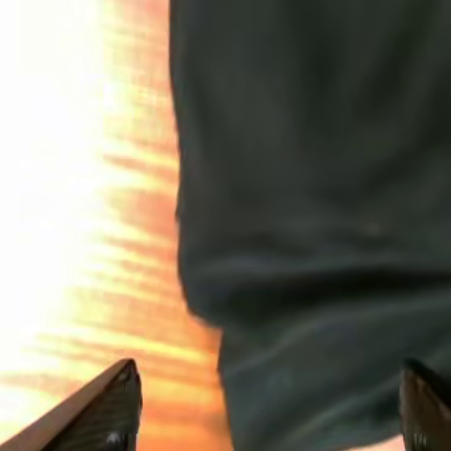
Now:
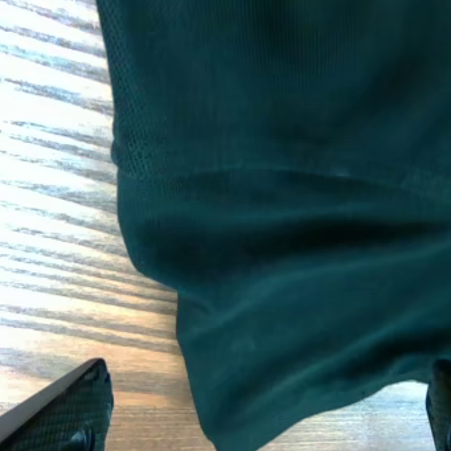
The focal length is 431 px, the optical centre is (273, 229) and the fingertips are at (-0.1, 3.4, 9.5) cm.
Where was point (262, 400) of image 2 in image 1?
[296, 433]
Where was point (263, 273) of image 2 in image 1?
[303, 316]
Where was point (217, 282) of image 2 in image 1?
[261, 324]
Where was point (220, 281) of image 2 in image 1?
[264, 322]
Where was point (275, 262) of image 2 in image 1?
[313, 307]
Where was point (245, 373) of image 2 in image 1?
[280, 407]
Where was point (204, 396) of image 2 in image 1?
[241, 431]
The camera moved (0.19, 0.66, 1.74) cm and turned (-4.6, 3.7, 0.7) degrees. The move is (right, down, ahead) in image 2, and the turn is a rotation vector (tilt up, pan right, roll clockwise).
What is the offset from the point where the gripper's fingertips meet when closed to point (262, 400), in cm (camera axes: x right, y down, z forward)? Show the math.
In image 1: (296, 433)
Lens distortion: small
Without the rotation = (296, 433) rotated by (4.6, -3.7, -0.7) degrees = (270, 392)
Disparity in x = 270 - 262 = 8 px, too small to triangulate
Estimated depth ~ 18.5 cm
Right of the camera = (x - centre x) * depth / focal length = (262 - 273) * 18.5 / 431 = -0.5 cm
Down from the camera = (y - centre y) * depth / focal length = (400 - 229) * 18.5 / 431 = 7.3 cm
From the fingertips = (right, down, depth) - fingertips = (-0.5, 7.3, 18.5) - (-0.1, 3.4, 9.5) = (-0.4, 3.9, 9.0) cm
Between the fingers? no
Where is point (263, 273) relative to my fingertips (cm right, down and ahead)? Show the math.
In image 1: (303, 316)
Lens distortion: small, but there's too little parallax to triangulate reliably
Estimated depth ~ 14.2 cm
Right of the camera = (x - centre x) * depth / focal length = (263 - 273) * 14.2 / 431 = -0.3 cm
Down from the camera = (y - centre y) * depth / focal length = (273 - 229) * 14.2 / 431 = 1.4 cm
From the fingertips = (right, down, depth) - fingertips = (-0.3, 1.4, 14.2) - (-0.1, 3.4, 9.5) = (-0.2, -2.0, 4.7) cm
Between the fingers? no
